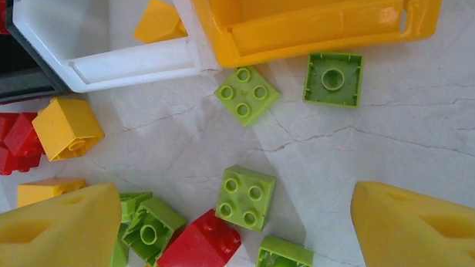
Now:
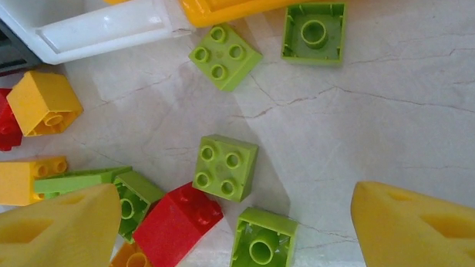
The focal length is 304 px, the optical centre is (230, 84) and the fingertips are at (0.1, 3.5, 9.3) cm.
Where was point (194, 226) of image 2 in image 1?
[218, 254]
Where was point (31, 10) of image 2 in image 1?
[65, 43]
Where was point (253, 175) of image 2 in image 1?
[271, 205]
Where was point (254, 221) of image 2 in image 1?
[274, 251]
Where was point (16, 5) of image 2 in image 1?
[53, 39]
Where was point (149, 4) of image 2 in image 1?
[182, 46]
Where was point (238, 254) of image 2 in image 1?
out of view
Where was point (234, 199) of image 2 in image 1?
[256, 229]
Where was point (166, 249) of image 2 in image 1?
out of view
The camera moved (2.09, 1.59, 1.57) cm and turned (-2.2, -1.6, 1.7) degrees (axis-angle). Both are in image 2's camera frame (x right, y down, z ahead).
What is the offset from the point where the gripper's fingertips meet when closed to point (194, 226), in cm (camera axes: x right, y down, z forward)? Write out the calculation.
Match in image 1: (218, 254)
Lens distortion: small
With the camera's turn undone = (218, 254) rotated by (2.2, 1.6, -1.7) degrees = (231, 239)
Disparity in x = 231 - 194 = 37 px
Pixels from centre = 231 - 230 = 1 px
Depth = (focal length * move right - pixels from centre * move ahead) / disparity = (304 * 2.09 - 1 * 1.57) / 37 = (635.36 - 1.57) / 37 = 633.79 / 37 = 17.1 cm
Right of the camera = (x - centre x) * depth / focal length = (194 - 230) * 17.1 / 304 = -2.0 cm
Down from the camera = (y - centre y) * depth / focal length = (226 - 84) * 17.1 / 304 = 8.0 cm
Offset = (right, down, depth) - fingertips = (-2.0, 8.0, 17.1) - (0.1, 3.5, 9.3) = (-2.1, 4.5, 7.8) cm
Is that point where the fingertips would close? no
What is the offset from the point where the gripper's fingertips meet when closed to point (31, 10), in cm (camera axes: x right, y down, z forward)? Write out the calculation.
Match in image 1: (65, 43)
Lens distortion: small
With the camera's turn undone = (65, 43) rotated by (2.2, 1.6, -1.7) degrees = (74, 36)
Disparity in x = 74 - 31 = 43 px
Pixels from centre = 74 - 230 = -156 px
Depth = (focal length * move right - pixels from centre * move ahead) / disparity = (304 * 2.09 - (-156) * 1.57) / 43 = (635.36 - (-244.92)) / 43 = 880.28 / 43 = 20.5 cm
Right of the camera: about -13.6 cm
Down from the camera: about -5.1 cm
Offset = (right, down, depth) - fingertips = (-13.6, -5.1, 20.5) - (0.1, 3.5, 9.3) = (-13.7, -8.6, 11.2) cm
Is that point where the fingertips would close? no
